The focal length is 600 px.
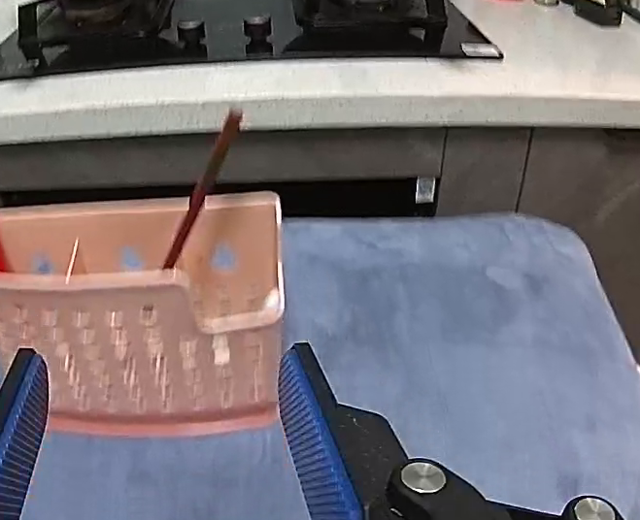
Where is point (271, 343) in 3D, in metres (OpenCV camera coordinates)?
(-0.028, 0.050, 0.355)

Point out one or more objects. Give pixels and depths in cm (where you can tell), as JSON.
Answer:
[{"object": "pink perforated utensil caddy", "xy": [141, 321], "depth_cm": 31.6}, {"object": "blue mat", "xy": [432, 341], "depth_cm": 46.3}, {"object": "dark red chopstick", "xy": [206, 185]}]

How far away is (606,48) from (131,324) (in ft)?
2.792

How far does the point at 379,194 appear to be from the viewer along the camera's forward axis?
776 millimetres

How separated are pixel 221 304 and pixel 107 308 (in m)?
0.098

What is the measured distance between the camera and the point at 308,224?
22.43 inches

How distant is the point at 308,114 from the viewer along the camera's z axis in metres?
0.680

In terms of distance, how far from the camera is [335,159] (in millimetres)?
735

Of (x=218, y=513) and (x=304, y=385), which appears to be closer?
(x=304, y=385)

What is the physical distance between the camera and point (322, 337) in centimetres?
46.3

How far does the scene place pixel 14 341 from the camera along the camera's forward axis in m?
0.328

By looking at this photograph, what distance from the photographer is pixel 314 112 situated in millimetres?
680

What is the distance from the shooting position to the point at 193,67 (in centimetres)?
73.4

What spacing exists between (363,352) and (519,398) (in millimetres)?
125

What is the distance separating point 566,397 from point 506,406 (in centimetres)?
5.2

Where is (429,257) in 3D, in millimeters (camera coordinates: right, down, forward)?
(99, -1, 537)

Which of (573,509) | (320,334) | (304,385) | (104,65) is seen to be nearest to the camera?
(573,509)

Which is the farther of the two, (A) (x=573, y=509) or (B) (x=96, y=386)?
(B) (x=96, y=386)
